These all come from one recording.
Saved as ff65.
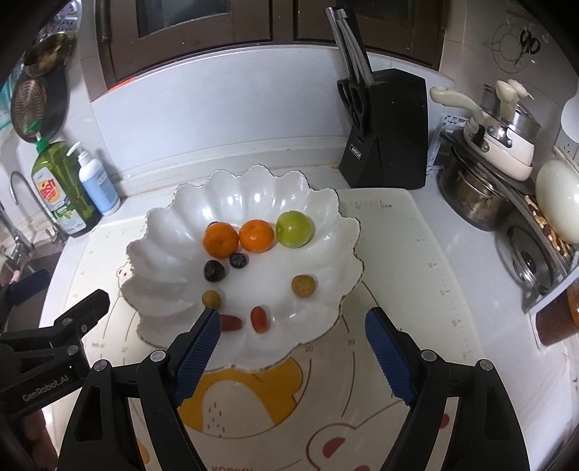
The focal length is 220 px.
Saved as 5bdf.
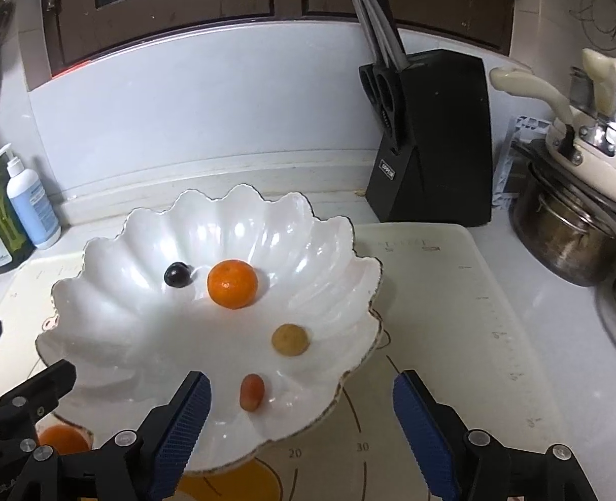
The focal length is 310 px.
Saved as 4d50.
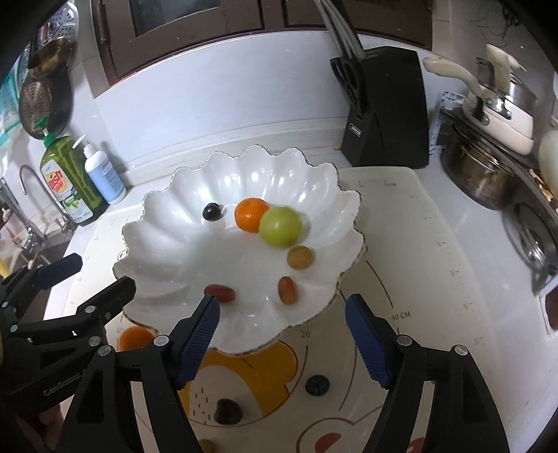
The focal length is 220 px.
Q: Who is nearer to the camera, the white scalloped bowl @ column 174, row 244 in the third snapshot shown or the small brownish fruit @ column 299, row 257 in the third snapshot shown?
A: The small brownish fruit.
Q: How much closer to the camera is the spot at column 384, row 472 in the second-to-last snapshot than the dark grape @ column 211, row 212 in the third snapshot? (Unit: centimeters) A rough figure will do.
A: 11 cm.
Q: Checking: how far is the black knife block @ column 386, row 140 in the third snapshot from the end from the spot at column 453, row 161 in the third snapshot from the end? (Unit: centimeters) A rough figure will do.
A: ~18 cm.
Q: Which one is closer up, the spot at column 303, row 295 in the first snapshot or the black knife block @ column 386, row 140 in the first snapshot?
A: The spot at column 303, row 295 in the first snapshot.
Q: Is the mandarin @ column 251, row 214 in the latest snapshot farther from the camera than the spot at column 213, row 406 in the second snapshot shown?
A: Yes.
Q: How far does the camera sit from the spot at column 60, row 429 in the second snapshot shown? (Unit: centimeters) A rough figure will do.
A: ~15 cm.
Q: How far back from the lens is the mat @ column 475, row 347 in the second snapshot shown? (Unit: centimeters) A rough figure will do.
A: ~25 cm.
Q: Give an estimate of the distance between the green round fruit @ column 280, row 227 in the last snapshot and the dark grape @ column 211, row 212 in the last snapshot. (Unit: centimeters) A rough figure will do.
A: ~11 cm.
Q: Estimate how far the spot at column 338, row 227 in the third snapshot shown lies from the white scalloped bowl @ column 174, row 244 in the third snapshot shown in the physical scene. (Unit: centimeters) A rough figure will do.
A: ~22 cm.
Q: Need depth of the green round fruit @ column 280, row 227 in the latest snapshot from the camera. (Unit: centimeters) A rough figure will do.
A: ~23 cm.
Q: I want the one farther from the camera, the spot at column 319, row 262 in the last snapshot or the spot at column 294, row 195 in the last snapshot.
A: The spot at column 294, row 195 in the last snapshot.
